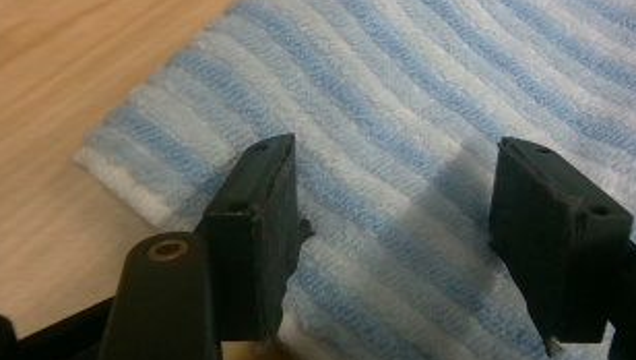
From where this photo was taken, how far away is pixel 242,23? -> Depth: 12.9 cm.
Pixel 139,30 is further than pixel 300,191 by how much? -> My estimate is 2.5 cm.
What's nearer the camera in this picture, pixel 517,214 or pixel 42,236? -> It's pixel 517,214.
Depth reading at pixel 432,338? -> It's 10.0 cm away.
Pixel 27,125 is less than 30 cm from camera, true? -> Yes.
What is the distance between pixel 432,338 and pixel 300,191, measured point to point? -> 4.4 cm
What's the 3D distance pixel 42,236 to pixel 27,125? -> Around 2.9 cm.
